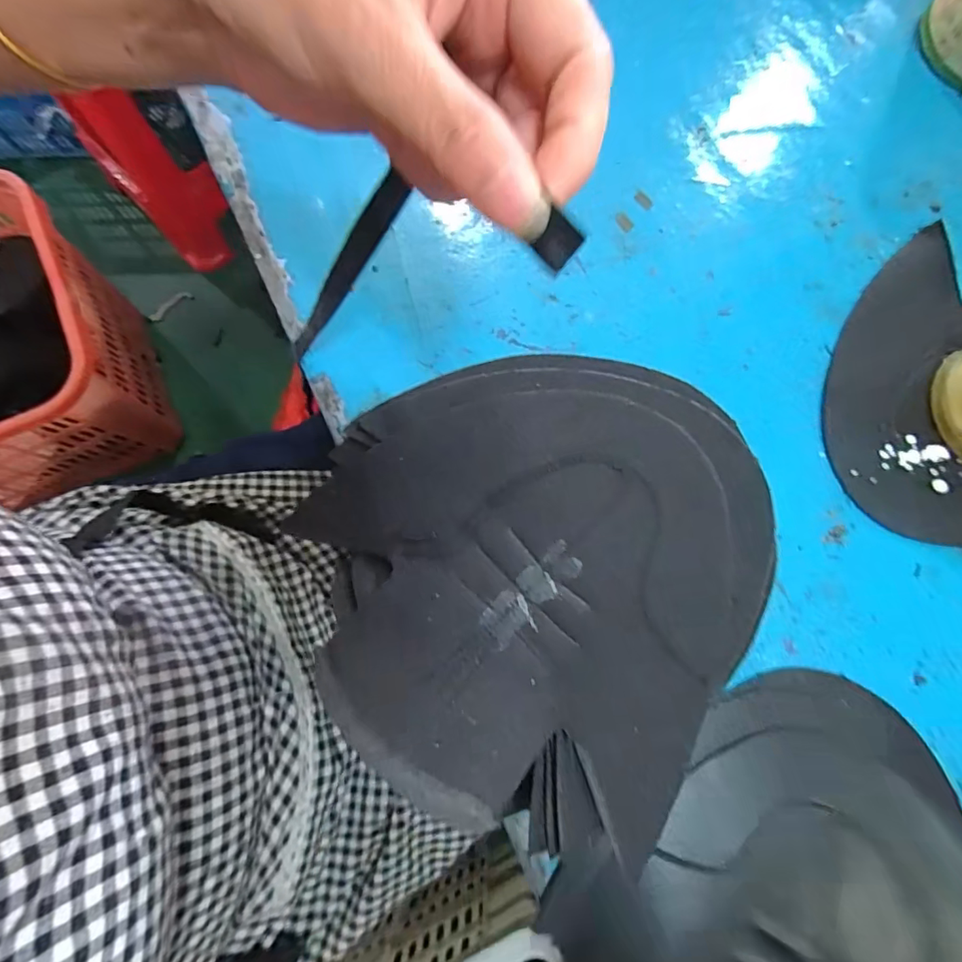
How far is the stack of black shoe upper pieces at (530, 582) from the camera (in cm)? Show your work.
Edges: (536, 355), (536, 852)
True span ≈ 20.6 cm
Span in pixels = 852 − 355 = 497 px
Focal length ≈ 510 px
Depth = focal length × true span / span in pixels = 510 × 20.6 / 497 = 21.1 cm
